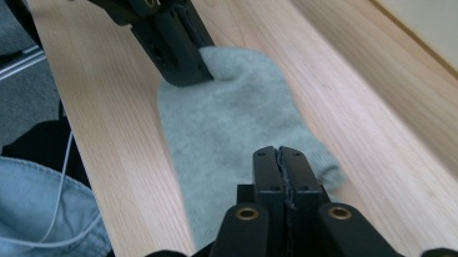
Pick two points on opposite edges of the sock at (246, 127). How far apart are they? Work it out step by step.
Real span ≈ 7.5 cm
Endpoints: (173, 160), (295, 107)
Span in pixels = √((295 − 173)² + (160 − 107)²) = 133 px
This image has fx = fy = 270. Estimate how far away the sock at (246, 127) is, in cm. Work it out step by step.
Depth = focal length × real span ÷ span in pixels = 270 × 7.5 ÷ 133 = 15.2 cm
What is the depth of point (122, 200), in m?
0.156
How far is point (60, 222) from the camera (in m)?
0.226
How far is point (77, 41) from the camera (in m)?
0.205
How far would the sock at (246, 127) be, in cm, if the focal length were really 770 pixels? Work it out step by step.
Depth = focal length × real span ÷ span in pixels = 770 × 7.5 ÷ 133 = 43.4 cm
